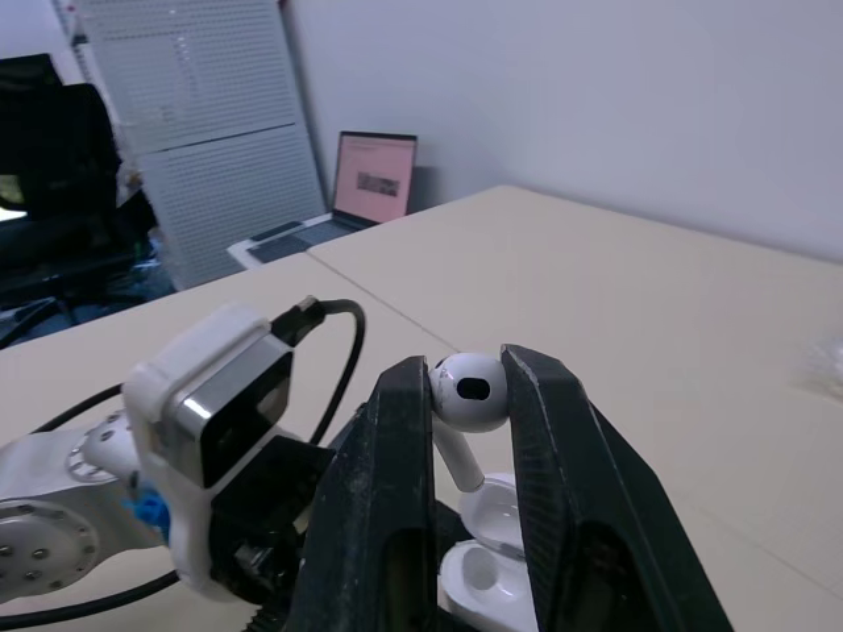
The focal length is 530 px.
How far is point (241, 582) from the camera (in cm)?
19.8
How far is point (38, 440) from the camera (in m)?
0.27
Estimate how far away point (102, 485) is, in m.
0.24
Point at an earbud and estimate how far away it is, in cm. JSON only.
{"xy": [469, 381], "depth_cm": 9.7}
